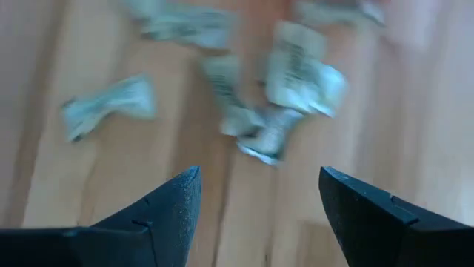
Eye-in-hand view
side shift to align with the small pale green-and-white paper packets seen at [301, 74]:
1.2 inches to the right.
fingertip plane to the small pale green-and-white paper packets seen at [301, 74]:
2.9 inches.
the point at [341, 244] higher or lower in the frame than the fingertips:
Lower.
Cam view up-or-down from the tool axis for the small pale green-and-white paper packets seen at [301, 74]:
Up.
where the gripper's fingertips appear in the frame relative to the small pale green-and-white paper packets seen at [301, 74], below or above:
Below.
